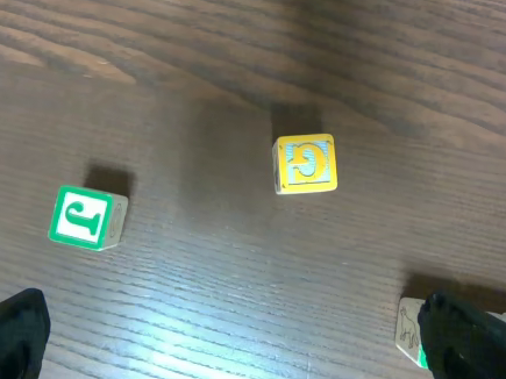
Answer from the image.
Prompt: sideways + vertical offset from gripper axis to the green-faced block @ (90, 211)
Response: Go 7.5 cm left and 3.2 cm down.

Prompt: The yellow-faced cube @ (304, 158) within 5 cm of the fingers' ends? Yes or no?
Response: No

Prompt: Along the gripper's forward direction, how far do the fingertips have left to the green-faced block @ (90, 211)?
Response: Close to 10.3 cm.

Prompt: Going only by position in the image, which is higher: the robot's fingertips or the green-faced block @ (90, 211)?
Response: In the image, the green-faced block @ (90, 211) appears higher than the robot's fingertips.

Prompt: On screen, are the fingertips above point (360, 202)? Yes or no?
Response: No.

